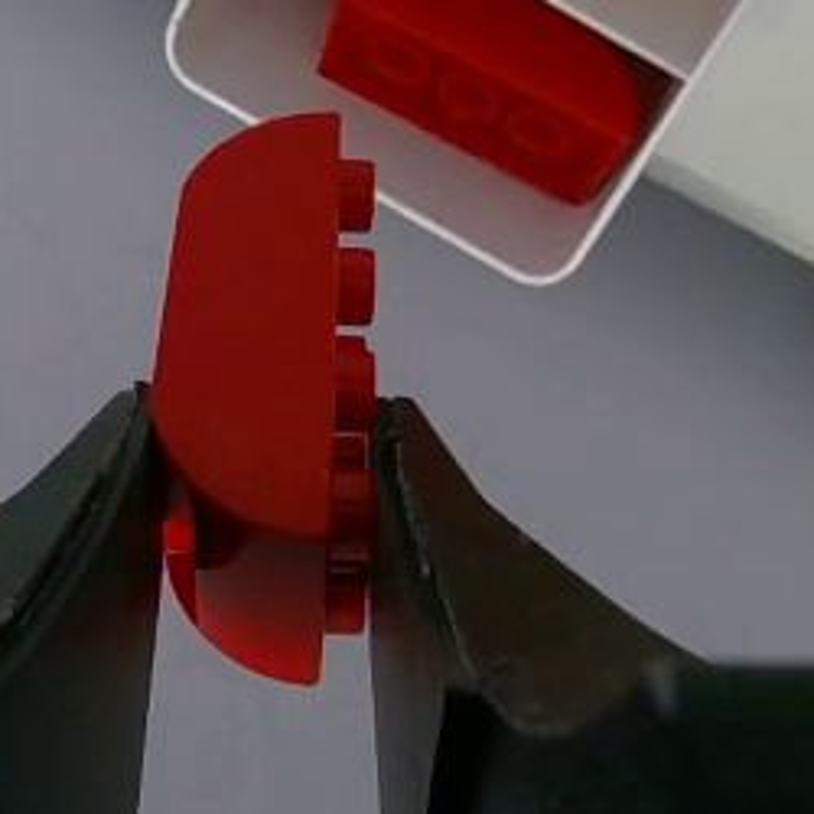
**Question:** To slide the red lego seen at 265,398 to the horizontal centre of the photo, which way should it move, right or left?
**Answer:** Right.

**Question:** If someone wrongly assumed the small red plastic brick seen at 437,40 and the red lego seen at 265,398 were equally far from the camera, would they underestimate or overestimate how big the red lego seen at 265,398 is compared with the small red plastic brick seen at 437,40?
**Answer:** Overestimate.

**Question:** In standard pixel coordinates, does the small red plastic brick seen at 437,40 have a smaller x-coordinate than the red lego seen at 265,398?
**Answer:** No.

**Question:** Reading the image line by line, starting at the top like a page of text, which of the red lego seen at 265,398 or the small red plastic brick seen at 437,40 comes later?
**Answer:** The red lego.

